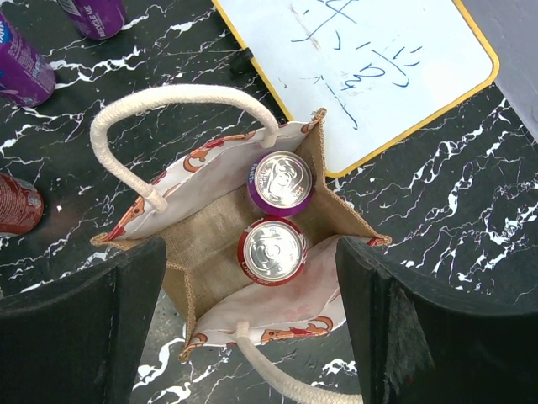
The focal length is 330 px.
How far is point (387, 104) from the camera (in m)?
0.367
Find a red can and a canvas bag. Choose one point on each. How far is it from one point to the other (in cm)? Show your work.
Red can: at (17, 204), depth ≈ 32.5 cm
Canvas bag: at (202, 244), depth ≈ 39.7 cm
Gap in the image plane ≈ 17.7 cm
Depth gap = 39.7 − 32.5 = 7.2 cm
Total distance = √(gap in the image plane² + depth gap²) = √(17.7² + 7.2²) = 19.1 cm
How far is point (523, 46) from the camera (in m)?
0.446
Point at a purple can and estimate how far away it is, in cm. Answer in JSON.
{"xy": [21, 63], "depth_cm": 33.0}
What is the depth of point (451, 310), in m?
0.065
